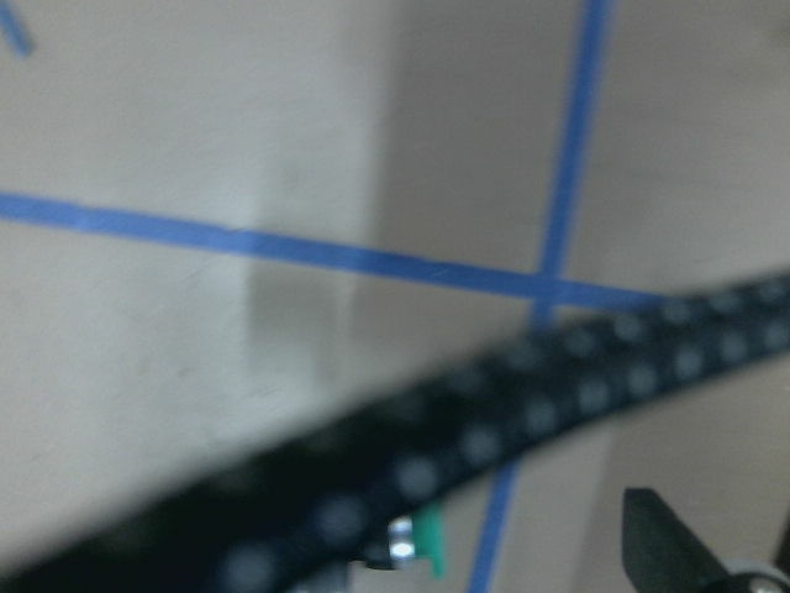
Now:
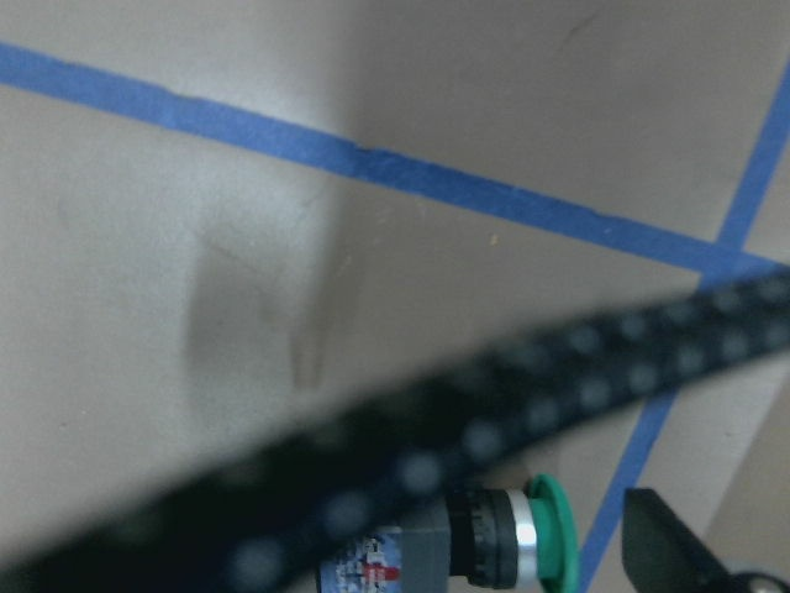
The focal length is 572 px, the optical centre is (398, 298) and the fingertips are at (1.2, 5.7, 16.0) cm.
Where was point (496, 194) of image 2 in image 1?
[338, 254]
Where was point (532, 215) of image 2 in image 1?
[370, 267]
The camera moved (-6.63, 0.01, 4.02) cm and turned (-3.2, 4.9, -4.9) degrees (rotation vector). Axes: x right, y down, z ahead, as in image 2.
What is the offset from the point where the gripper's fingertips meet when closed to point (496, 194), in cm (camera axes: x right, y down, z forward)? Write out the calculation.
Same point in image 1: (338, 254)
Lens distortion: small
Without the rotation = (338, 254) rotated by (3.2, -4.9, 4.9) degrees = (293, 214)
Disparity in x = 293 - 496 = -203 px
Pixels from centre = 293 - 398 = -105 px
Depth = (focal length · move right - pixels from centre · move ahead) / disparity = (572 · (-6.63) - (-105) · 4.02) / (-203) = (-3792.36 - (-422.1)) / (-203) = -3370.26 / (-203) = 16.6 cm
Right of the camera = (x - centre x) · depth / focal length = (496 - 398) · 16.6 / 572 = 2.8 cm
Down from the camera = (y - centre y) · depth / focal length = (194 - 298) · 16.6 / 572 = -3.0 cm
Offset = (right, down, depth) - fingertips = (2.8, -3.0, 16.6) - (1.2, 5.7, 16.0) = (1.6, -8.7, 0.6) cm
Between the fingers? no
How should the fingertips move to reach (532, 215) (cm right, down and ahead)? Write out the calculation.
Same point in image 1: (370, 267)
Lens distortion: small
Without the rotation = (370, 267) rotated by (3.2, -4.9, 4.9) degrees = (325, 230)
Disparity in x = 325 - 532 = -207 px
Pixels from centre = 325 - 398 = -73 px
Depth = (focal length · move right - pixels from centre · move ahead) / disparity = (572 · (-6.63) - (-73) · 4.02) / (-207) = (-3792.36 - (-293.46)) / (-207) = -3498.9 / (-207) = 16.9 cm
Right of the camera = (x - centre x) · depth / focal length = (532 - 398) · 16.9 / 572 = 4.0 cm
Down from the camera = (y - centre y) · depth / focal length = (215 - 298) · 16.9 / 572 = -2.5 cm
Offset = (right, down, depth) - fingertips = (4.0, -2.5, 16.9) - (1.2, 5.7, 16.0) = (2.8, -8.2, 0.9) cm
Between the fingers? no
